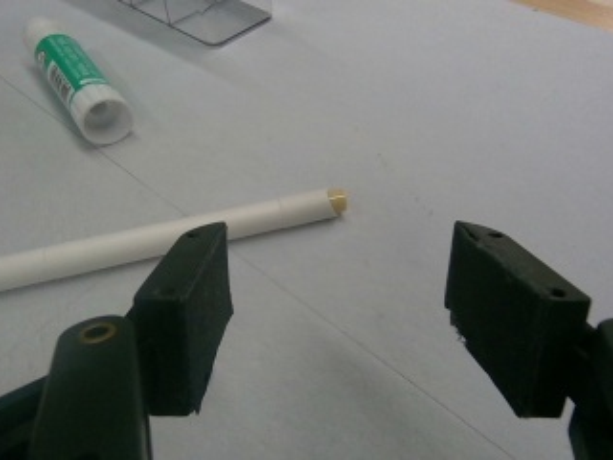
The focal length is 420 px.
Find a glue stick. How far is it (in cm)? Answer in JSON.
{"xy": [98, 108], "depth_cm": 19.1}
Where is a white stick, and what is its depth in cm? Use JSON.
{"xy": [75, 257], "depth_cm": 15.4}
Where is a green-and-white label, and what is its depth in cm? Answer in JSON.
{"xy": [69, 69], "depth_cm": 20.2}
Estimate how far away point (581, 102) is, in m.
0.238
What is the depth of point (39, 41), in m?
0.221
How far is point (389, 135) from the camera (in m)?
0.216
